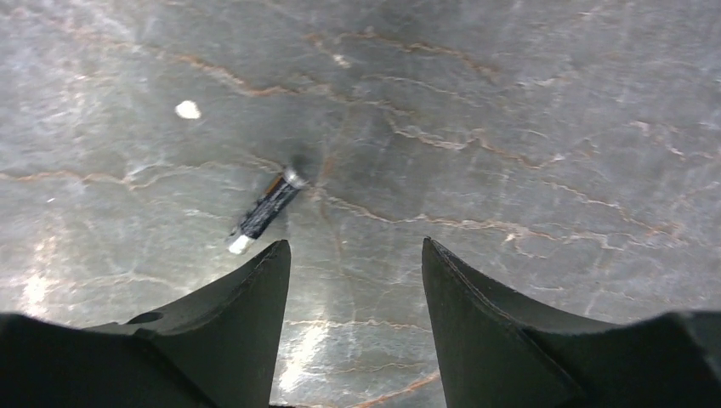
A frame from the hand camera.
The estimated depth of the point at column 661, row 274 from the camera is 23.6 cm.
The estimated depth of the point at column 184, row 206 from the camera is 14.2 cm.
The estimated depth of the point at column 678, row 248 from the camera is 22.6 cm.
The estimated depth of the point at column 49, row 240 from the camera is 13.7 cm.
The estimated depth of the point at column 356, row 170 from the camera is 15.1 cm.
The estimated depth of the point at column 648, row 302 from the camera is 24.9 cm.
